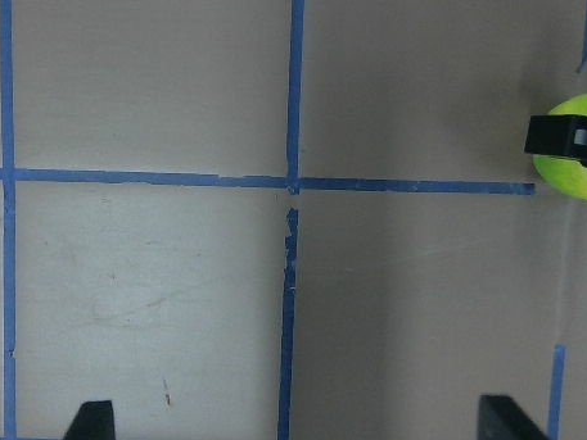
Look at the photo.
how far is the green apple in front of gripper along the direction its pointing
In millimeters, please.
Approx. 294 mm.

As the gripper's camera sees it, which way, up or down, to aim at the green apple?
Up, in its own frame.

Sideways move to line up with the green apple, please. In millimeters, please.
From here, 238 mm right.

